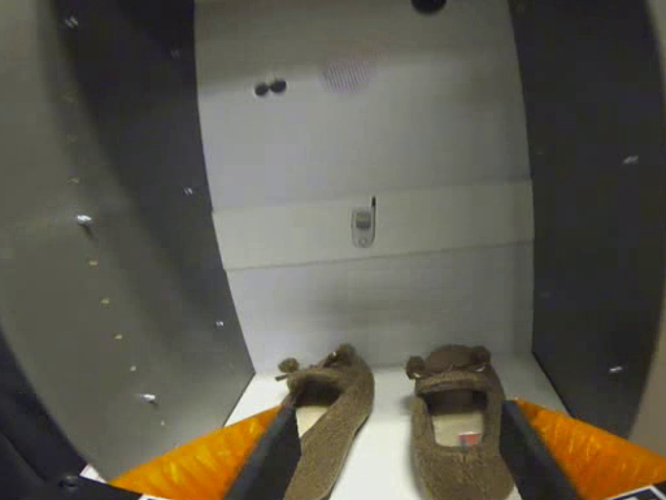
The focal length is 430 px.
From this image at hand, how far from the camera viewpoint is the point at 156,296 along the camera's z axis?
338 millimetres

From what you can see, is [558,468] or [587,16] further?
[587,16]

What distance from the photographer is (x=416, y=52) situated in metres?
0.381

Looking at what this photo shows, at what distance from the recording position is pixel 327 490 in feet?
0.867

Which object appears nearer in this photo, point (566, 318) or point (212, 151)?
point (566, 318)

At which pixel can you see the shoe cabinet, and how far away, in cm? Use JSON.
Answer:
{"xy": [364, 139], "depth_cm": 41.6}

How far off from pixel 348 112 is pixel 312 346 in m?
0.306

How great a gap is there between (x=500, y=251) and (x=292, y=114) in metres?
0.273

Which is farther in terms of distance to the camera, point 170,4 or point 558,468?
point 170,4

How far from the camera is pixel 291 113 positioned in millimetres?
420

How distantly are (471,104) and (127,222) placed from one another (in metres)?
0.341

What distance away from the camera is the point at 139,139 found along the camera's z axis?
331mm

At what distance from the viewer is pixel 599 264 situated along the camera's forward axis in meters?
0.265

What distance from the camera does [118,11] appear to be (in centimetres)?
27.6

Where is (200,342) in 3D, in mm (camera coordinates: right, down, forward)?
(-133, 104, 400)

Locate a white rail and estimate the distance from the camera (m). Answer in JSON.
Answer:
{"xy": [378, 224], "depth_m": 0.437}

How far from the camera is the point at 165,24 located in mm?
352

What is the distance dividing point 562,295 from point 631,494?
1.038 ft

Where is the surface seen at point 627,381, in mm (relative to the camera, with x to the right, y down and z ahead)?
(194, 106, 225)
